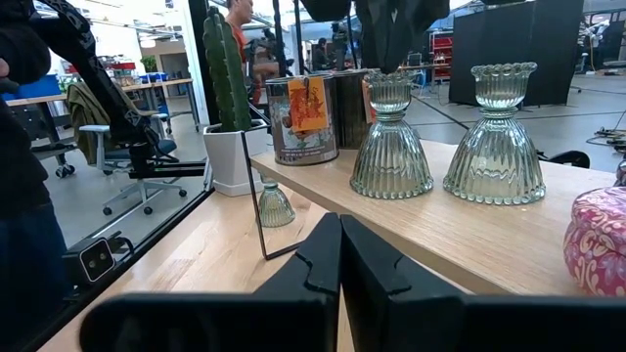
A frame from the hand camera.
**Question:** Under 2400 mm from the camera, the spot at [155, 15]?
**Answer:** No

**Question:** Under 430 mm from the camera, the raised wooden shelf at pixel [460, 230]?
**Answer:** Yes

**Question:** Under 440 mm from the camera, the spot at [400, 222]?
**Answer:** Yes

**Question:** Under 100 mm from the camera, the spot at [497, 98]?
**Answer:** No

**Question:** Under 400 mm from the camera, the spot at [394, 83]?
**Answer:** Yes

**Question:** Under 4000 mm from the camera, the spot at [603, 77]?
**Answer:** No

